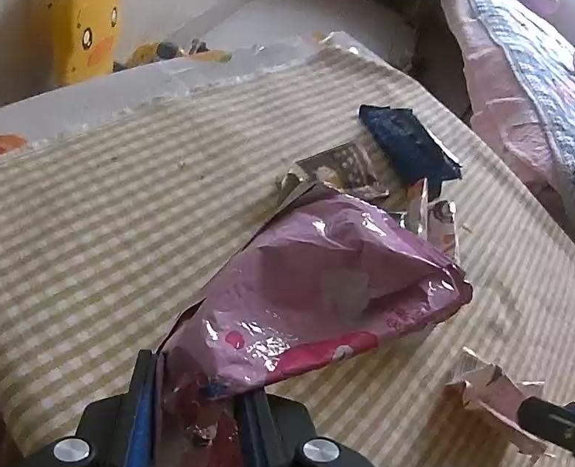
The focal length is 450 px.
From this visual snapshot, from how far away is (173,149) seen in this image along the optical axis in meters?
0.31

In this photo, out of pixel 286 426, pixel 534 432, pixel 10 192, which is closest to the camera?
pixel 286 426

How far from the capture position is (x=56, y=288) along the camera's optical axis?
0.21m

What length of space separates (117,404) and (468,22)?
1375 millimetres

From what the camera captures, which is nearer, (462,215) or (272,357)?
(272,357)

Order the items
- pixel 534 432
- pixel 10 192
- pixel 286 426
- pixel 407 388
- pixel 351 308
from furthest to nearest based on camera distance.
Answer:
1. pixel 407 388
2. pixel 10 192
3. pixel 534 432
4. pixel 351 308
5. pixel 286 426

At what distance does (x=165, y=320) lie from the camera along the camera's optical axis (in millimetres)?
228

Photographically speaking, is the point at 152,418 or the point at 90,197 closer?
the point at 152,418

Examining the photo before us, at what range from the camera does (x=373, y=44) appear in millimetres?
1784

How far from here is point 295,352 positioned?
11.0 centimetres

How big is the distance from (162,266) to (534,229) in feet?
1.33

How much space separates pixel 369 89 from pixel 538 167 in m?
0.25

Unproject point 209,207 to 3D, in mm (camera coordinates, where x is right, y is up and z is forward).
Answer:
(-50, 17, 289)

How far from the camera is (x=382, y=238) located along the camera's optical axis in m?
0.13

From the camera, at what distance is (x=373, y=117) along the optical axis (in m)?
0.42

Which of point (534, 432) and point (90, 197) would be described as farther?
point (90, 197)

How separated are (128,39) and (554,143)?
851 mm

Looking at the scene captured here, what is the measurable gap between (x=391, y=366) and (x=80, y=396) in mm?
182

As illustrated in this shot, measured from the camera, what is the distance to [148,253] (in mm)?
250

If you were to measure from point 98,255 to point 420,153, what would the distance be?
272 mm

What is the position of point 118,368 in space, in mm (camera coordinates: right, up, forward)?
(-81, -66, 203)

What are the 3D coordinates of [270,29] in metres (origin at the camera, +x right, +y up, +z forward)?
(-0.036, 0.729, 1.510)

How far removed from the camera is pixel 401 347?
281 millimetres
